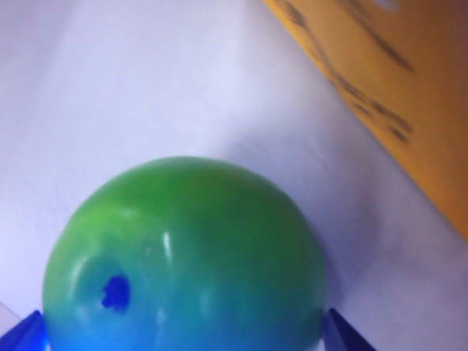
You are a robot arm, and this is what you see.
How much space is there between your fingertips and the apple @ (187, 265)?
~2.5 cm
